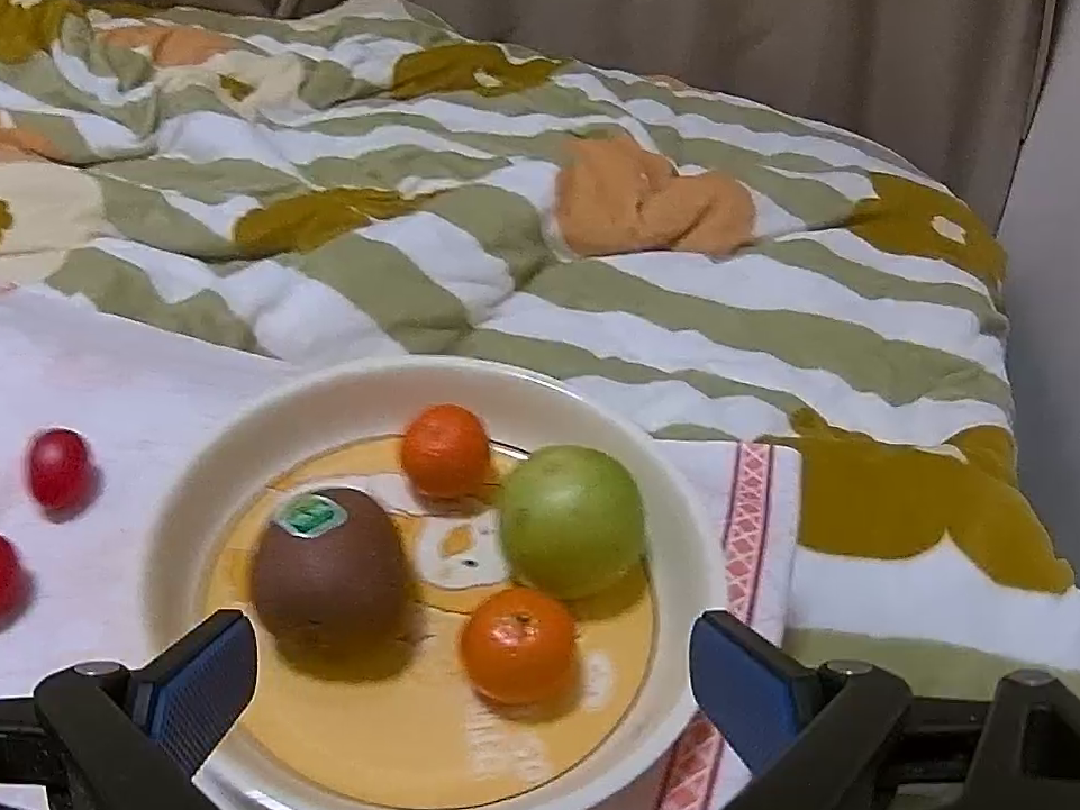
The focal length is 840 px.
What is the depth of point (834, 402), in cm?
65.8
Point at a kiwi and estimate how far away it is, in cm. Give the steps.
Pixel: (327, 573)
Opposite edges: (330, 489), (330, 652)
Size in the image = 652 - 489 = 163 px
Actual size ≈ 5.4 cm
Distance = focal length × actual size / size in the image = 840 × 5.4 / 163 = 27.8 cm
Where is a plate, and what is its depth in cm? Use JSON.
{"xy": [315, 416], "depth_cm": 33.9}
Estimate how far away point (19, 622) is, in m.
0.284
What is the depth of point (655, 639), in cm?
28.3
